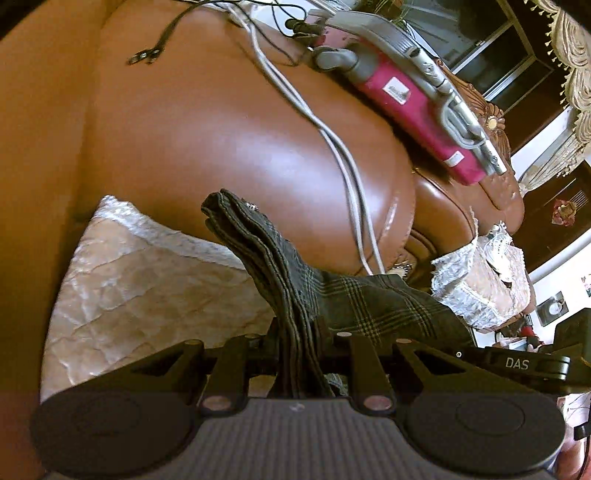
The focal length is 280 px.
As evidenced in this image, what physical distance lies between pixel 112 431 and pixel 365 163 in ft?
1.30

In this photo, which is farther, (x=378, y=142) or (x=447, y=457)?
(x=378, y=142)

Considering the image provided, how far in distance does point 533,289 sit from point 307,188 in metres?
2.26

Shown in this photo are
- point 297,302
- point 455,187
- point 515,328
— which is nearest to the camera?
point 297,302

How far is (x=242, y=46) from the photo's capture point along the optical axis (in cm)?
26.2

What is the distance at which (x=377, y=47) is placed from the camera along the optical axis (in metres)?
0.30

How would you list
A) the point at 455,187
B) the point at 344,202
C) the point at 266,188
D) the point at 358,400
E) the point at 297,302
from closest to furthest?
the point at 358,400
the point at 297,302
the point at 266,188
the point at 344,202
the point at 455,187

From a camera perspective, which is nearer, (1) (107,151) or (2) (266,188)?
(1) (107,151)

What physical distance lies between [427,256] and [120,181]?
31.90 inches

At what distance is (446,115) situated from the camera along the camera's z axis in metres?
0.38

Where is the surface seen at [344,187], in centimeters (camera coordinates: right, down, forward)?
(6.0, -9.3, 35.1)

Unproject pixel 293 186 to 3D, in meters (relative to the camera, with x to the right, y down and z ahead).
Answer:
(-0.006, -0.084, 0.316)

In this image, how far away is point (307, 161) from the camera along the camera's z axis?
317 millimetres

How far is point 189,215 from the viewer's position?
272 millimetres

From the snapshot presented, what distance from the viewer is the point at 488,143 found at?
1.388 ft

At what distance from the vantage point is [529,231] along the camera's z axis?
243.5cm

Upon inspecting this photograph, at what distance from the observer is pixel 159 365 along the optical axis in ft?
0.25

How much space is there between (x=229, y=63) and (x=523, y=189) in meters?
3.58

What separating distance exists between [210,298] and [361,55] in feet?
1.29

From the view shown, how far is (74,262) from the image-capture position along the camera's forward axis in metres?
0.18

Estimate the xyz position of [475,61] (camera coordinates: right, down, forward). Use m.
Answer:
(1.941, -2.148, 1.932)

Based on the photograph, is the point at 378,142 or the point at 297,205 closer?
the point at 297,205

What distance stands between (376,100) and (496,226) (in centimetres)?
147.9
